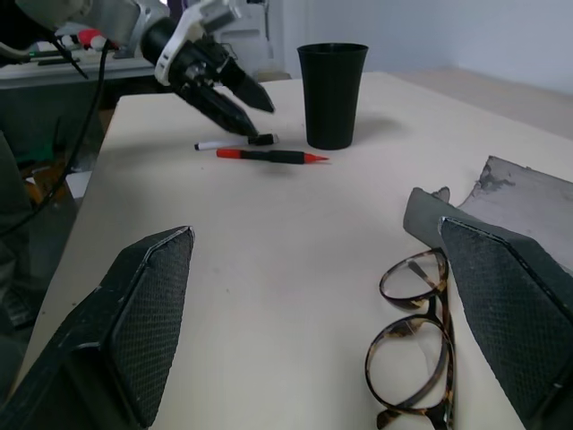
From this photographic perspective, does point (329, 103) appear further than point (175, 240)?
Yes

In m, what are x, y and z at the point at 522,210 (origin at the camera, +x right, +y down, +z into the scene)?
(0.203, -0.003, 0.295)

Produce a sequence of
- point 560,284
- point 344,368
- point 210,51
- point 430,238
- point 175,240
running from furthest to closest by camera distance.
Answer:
point 210,51
point 430,238
point 344,368
point 175,240
point 560,284

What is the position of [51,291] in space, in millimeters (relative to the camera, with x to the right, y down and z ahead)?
(-167, 56, 251)

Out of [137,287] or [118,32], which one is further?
[118,32]

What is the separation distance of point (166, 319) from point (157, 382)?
0.042 feet

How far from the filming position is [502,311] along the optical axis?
0.243 ft

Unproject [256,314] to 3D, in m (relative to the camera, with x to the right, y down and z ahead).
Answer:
(-0.016, 0.064, 0.225)

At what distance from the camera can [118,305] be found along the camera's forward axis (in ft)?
0.201

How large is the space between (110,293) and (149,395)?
0.073 ft

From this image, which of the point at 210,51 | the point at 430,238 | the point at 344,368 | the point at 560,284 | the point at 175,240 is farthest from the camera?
the point at 210,51

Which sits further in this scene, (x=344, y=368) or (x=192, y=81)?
(x=192, y=81)

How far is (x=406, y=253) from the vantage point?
0.884 ft

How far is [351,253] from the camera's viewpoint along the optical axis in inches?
10.77

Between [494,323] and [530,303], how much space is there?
0.013m

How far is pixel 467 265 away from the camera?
0.288 feet

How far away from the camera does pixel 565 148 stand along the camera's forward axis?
16.58 inches

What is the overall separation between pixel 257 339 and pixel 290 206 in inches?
5.93

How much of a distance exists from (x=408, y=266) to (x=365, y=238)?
43 mm

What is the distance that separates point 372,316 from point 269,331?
65mm

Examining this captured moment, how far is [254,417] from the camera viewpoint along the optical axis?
171 millimetres

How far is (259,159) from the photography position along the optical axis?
422 millimetres

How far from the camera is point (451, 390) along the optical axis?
6.97 inches
